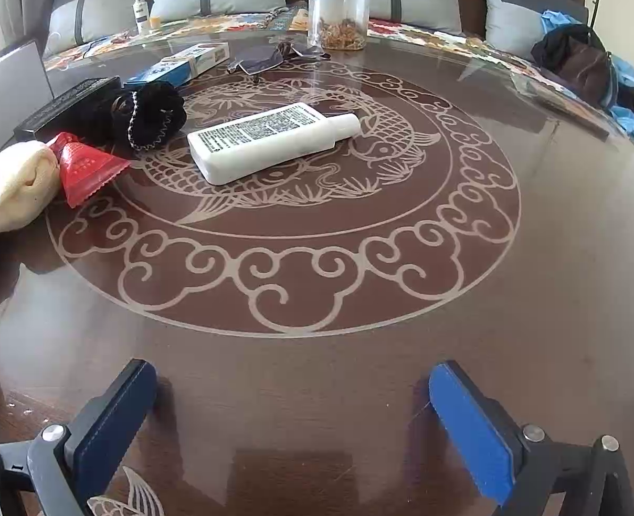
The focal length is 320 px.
From the camera, how far is the spot at (x=18, y=222), in inches? No need to be exact.
5 inches.
If I'm looking through this camera, how far away is the spot at (x=340, y=60), in inches? No need to be exact.
13 inches.
Which sits closer to the camera, the spot at (x=145, y=492) or the red packet at (x=86, y=167), in this frame?
The spot at (x=145, y=492).
What depth would a depth sensor at the camera report for the white bottle at (x=270, y=141), in inches? No need to be exact.
7 inches.
Estimate the true distance between the white bottle at (x=270, y=141) and the red packet at (x=86, y=167). Answer in inches. No need to be exact.
4 inches.
Does the camera see the spot at (x=113, y=51) from a shorter distance than the spot at (x=215, y=222)? (Y/N)
N.
What's farther from the viewpoint: the spot at (x=94, y=136) or the spot at (x=204, y=184)?
The spot at (x=94, y=136).
distance the spot at (x=215, y=222) and the spot at (x=113, y=51)
Answer in inches. No need to be exact.
23 inches.
